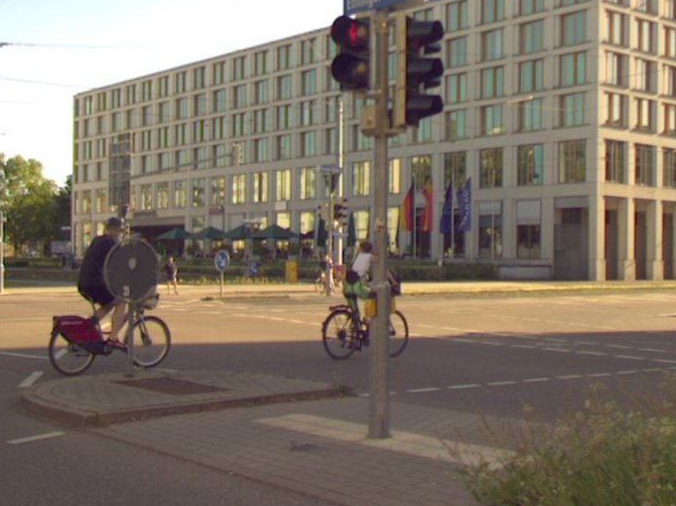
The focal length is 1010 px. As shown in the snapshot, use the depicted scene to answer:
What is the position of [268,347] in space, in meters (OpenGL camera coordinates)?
(-1.18, -1.56, -16.95)

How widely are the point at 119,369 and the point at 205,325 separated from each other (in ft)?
31.7

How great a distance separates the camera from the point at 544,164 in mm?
75772

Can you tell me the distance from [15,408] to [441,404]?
4.07 m

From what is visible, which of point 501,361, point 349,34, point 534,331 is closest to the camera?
point 349,34

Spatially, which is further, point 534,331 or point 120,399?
point 534,331

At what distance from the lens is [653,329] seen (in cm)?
2495

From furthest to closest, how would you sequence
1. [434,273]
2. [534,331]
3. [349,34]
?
1. [434,273]
2. [534,331]
3. [349,34]

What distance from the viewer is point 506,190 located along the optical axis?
3092 inches

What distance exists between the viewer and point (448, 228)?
246 feet

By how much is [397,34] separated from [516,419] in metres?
3.48

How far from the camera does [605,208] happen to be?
76.4m

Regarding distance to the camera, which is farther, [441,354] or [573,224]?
[573,224]

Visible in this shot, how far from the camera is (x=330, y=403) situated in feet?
32.1

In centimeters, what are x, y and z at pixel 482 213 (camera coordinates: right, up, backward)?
(1144, 305, -8030)

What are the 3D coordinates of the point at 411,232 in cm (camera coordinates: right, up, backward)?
(567, 152, -7773)

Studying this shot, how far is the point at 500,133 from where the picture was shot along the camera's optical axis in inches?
3113

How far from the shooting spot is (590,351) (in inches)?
705

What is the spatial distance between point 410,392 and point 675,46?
2986 inches

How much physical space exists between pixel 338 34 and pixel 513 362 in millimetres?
8985

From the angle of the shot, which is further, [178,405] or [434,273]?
[434,273]

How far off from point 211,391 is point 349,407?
5.03 feet

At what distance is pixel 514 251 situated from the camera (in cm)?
7805
